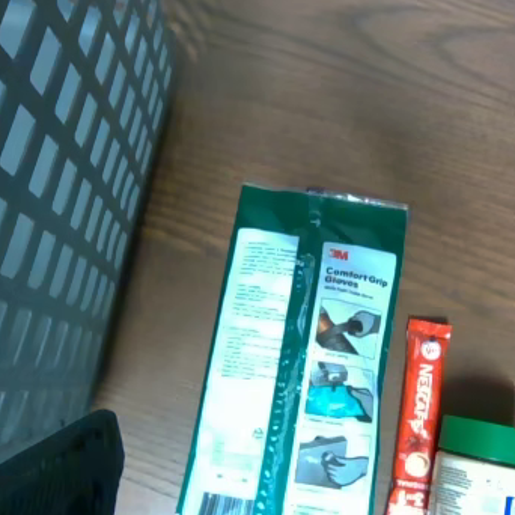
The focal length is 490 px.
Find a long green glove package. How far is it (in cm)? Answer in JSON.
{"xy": [282, 463], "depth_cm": 34.3}
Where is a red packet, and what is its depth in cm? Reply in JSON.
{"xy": [429, 335], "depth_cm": 38.2}
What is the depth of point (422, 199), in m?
0.42
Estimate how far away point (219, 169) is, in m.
0.41
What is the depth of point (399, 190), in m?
0.42
